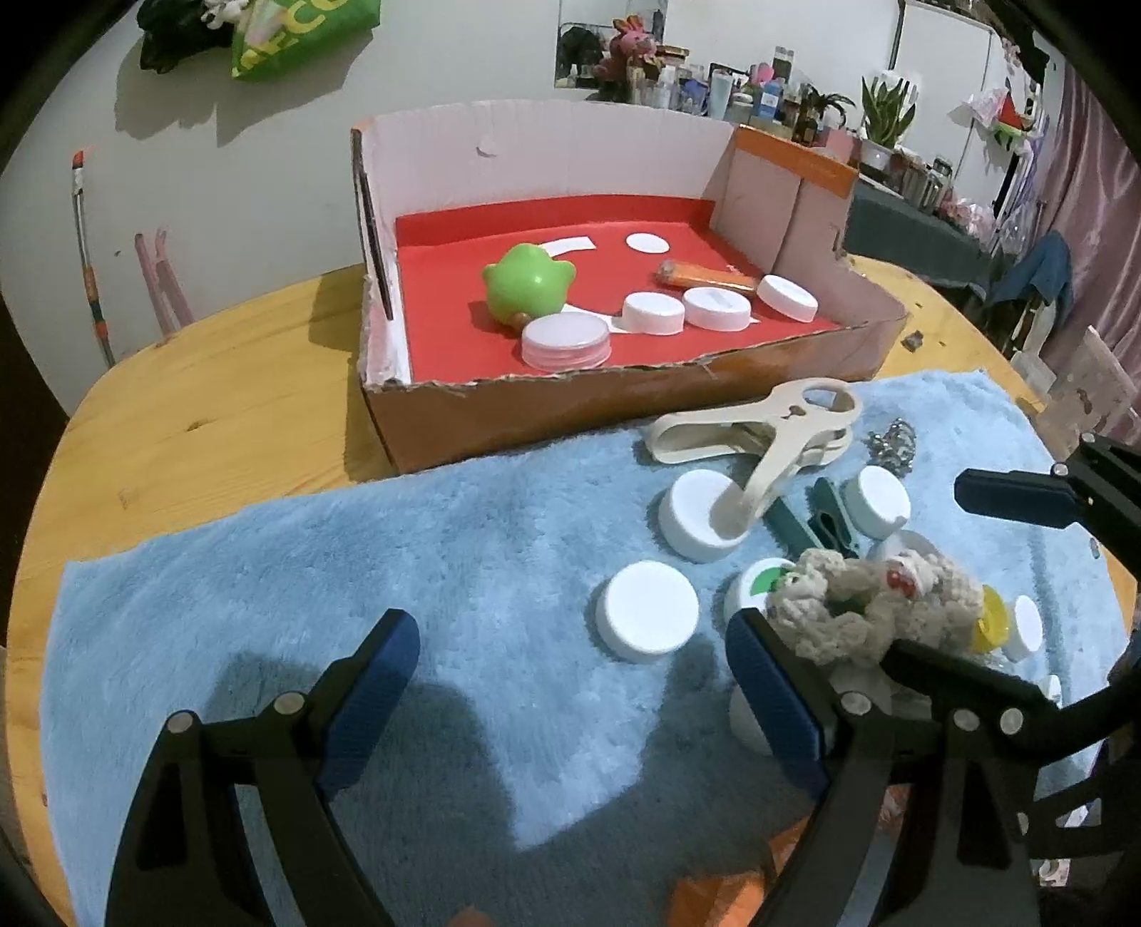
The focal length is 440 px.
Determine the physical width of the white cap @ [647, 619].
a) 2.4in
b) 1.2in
b
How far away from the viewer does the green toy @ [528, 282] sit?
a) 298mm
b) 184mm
b
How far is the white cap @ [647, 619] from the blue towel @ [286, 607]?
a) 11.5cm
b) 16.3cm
a
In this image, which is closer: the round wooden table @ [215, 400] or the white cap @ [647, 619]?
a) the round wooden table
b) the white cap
b
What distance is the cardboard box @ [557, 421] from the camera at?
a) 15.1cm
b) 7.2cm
a
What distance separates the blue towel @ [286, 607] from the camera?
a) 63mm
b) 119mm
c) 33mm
b
